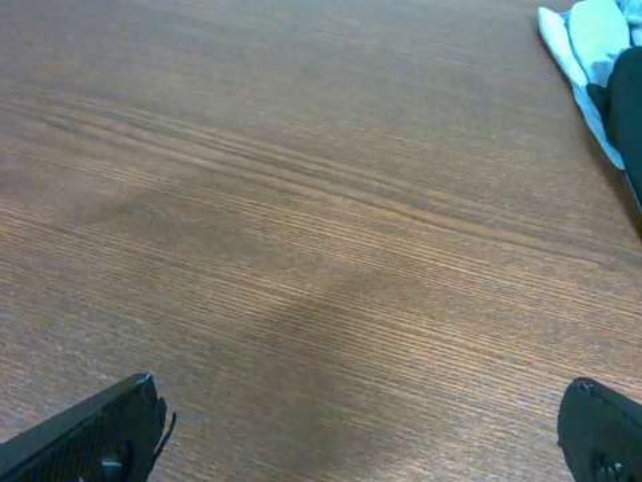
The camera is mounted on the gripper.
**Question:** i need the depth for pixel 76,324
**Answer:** 22.3 cm

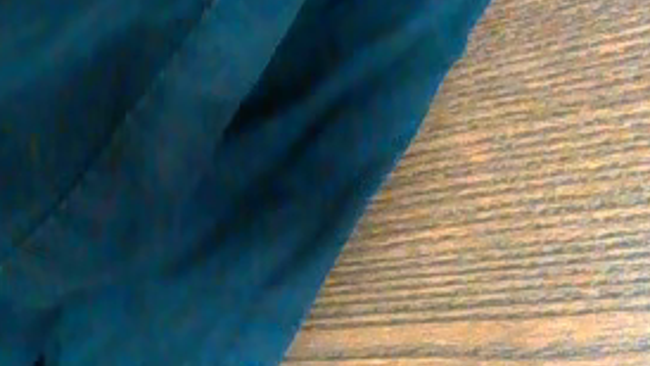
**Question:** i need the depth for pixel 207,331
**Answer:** 18.5 cm

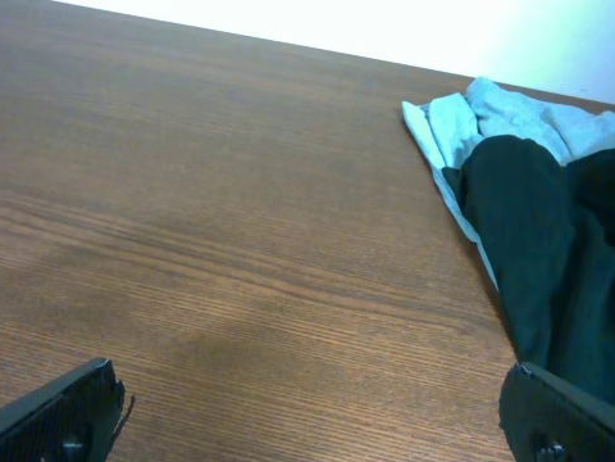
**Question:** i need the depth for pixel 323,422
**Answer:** 22.2 cm

